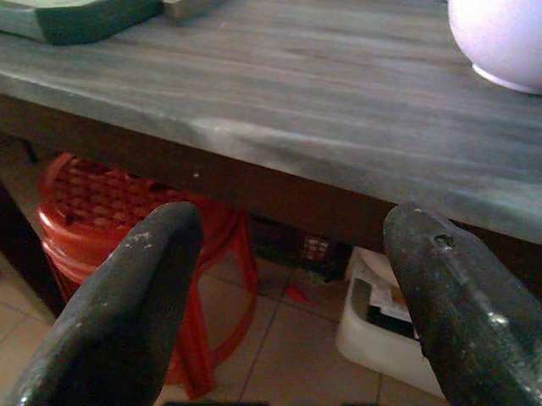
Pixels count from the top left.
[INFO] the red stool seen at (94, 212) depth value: 43 cm.
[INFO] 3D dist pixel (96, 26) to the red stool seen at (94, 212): 26 cm.
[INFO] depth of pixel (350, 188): 16 cm.
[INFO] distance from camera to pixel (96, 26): 24 cm.
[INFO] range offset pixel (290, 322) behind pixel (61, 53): 61 cm.
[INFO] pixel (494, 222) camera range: 14 cm.
